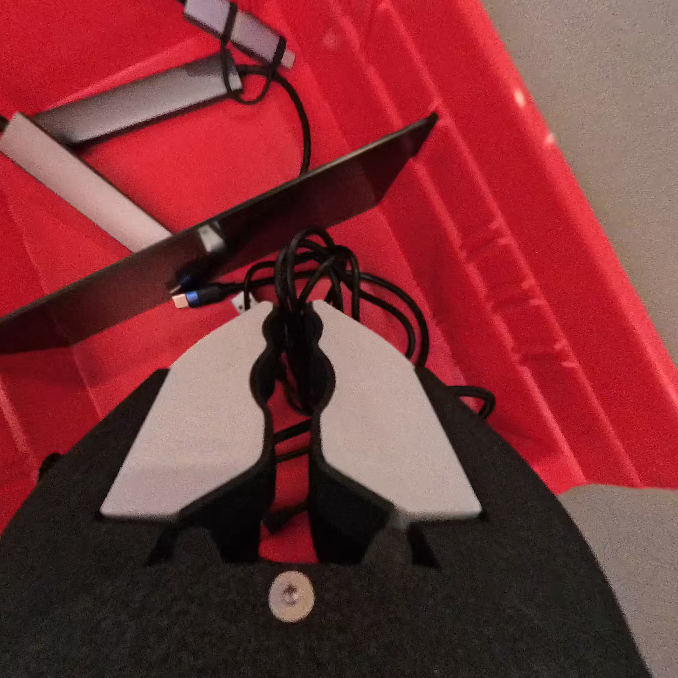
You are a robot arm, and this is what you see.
Query: Which one's nearer, the small grey adapter near x=238, y=24 or the black divider near x=190, y=246?
Result: black divider
Query: If I'm looking through this camera, how far away is the red bin near x=455, y=178 (mm)? Just the number.
Result: 142
Query: Looking at this photo, what's the depth of the silver hub near x=78, y=173 (mm)? Just the number.
Result: 165
Query: What is the distance between the camera and the darker grey hub near x=135, y=105 (mm)? Just the number.
Result: 187
Query: the depth at the spot at pixel x=30, y=180 (mm)? Just the number.
Result: 187
